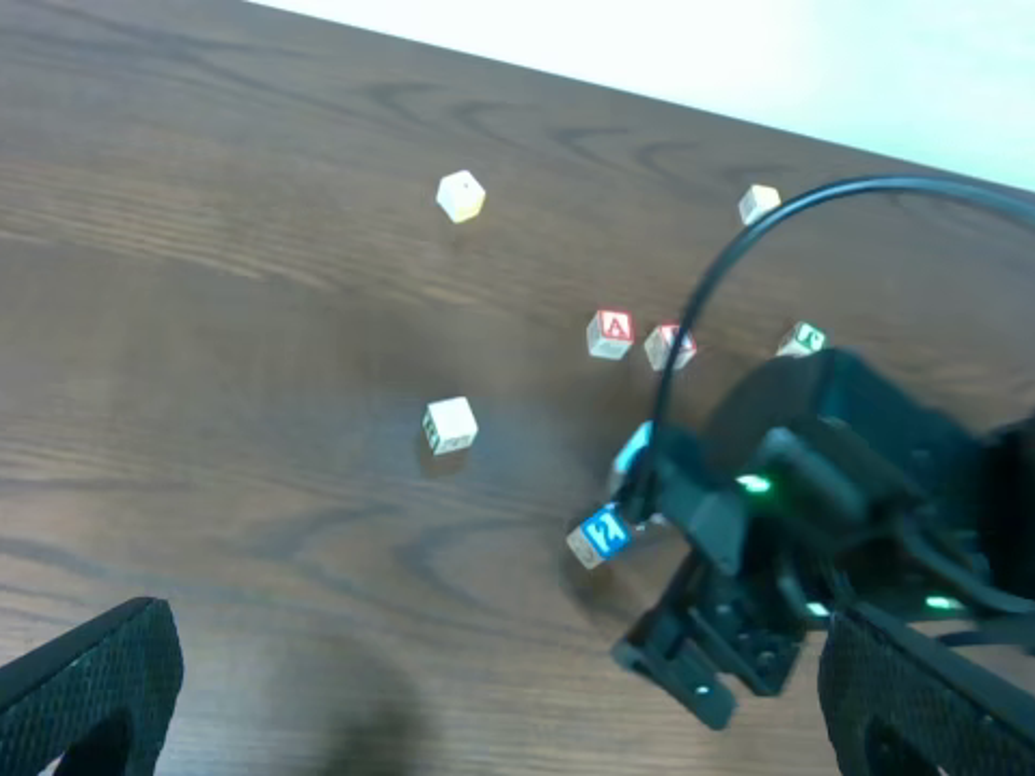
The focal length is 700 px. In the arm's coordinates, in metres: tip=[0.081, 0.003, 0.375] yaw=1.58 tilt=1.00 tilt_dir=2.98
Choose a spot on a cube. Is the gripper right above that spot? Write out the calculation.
Cube: at (449, 421)
Where the gripper would land: (326, 750)
Error right in the picture ≈ 0.061 m
Error up in the picture ≈ 0.215 m
Picture right, in the arm's axes = (cos(yaw), sin(yaw)) = (cos(1.58), sin(1.58)) = (-0.009, 1.000)
Picture up, in the arm's axes = (-sin(yaw), cos(yaw)) = (-1.000, -0.009)
Move = error right × picture right + error up × picture up = 0.061 × (-0.009, 1.000) + 0.215 × (-1.000, -0.009) = (-0.216, 0.059) m
Target = tip + move = (0.081, 0.003) + (-0.216, 0.059) = (-0.135, 0.062) m
Length of the move = √((-0.216)² + 0.059²) = 0.224 m
Lined up (within 0.02 m)? 0.224 ≥ 0.02, so no
